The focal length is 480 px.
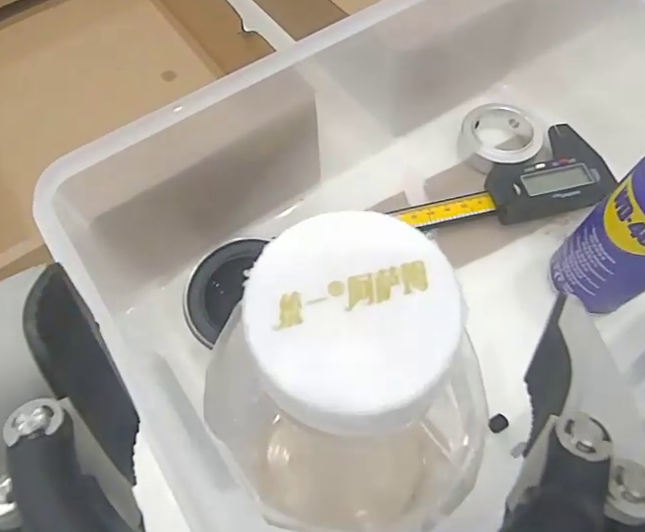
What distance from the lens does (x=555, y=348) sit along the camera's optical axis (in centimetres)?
10.8

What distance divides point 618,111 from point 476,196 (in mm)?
97

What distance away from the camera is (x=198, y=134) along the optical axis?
0.206 meters

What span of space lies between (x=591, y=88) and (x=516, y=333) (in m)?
0.156

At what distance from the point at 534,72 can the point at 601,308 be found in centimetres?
16.4

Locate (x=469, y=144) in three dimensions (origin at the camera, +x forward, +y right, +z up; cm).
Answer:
(29.0, 8.9, 7.4)

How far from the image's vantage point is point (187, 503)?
133 mm

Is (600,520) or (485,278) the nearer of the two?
(600,520)

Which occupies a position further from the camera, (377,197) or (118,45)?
(118,45)

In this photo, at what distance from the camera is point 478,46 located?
28.6cm

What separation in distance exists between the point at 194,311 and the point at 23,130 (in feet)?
0.796

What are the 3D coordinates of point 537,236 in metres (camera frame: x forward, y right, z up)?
(0.275, 0.124, 0.017)

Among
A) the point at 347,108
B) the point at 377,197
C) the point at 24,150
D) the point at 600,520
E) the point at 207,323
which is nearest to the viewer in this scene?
the point at 600,520

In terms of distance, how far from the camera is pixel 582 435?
83 mm

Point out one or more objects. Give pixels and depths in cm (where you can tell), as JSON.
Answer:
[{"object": "metal ring", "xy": [502, 138]}, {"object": "caliper", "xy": [542, 185], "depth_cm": 27.0}, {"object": "spray can", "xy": [641, 224], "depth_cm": 18.6}, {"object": "bottle", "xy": [373, 462]}, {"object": "black ring", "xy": [214, 296]}]

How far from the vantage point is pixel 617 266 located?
20.9 cm

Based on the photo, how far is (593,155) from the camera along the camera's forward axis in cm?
28.6

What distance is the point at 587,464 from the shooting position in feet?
0.259
